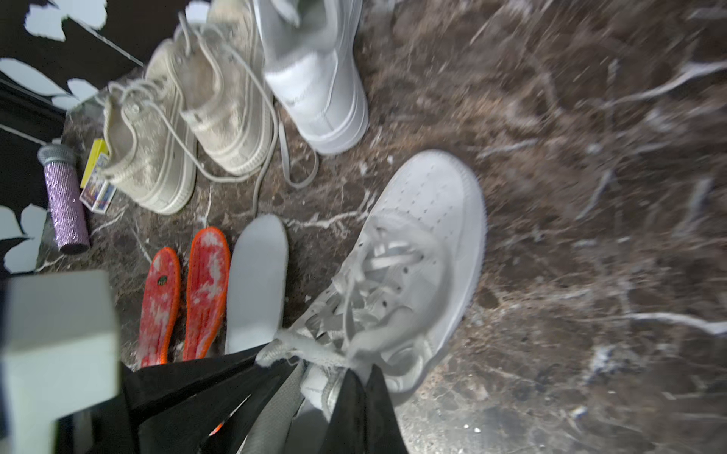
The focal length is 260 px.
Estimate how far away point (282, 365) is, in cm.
15.6
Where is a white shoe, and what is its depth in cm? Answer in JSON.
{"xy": [150, 169], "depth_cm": 32.8}
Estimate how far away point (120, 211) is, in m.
0.43
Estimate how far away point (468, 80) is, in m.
0.25
